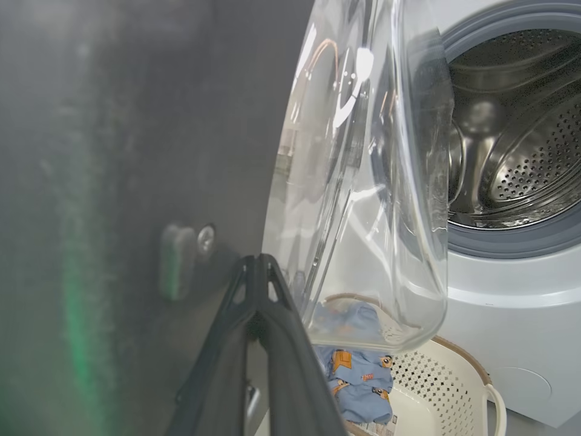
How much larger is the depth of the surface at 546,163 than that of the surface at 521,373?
roughly 11.8 centimetres
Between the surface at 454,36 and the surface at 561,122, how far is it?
roughly 39.9 centimetres
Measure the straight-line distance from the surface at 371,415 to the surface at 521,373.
roughly 27.6 centimetres
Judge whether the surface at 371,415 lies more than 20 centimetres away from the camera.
yes
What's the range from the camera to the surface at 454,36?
roughly 35.0 centimetres
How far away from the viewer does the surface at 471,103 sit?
roughly 61.4 centimetres
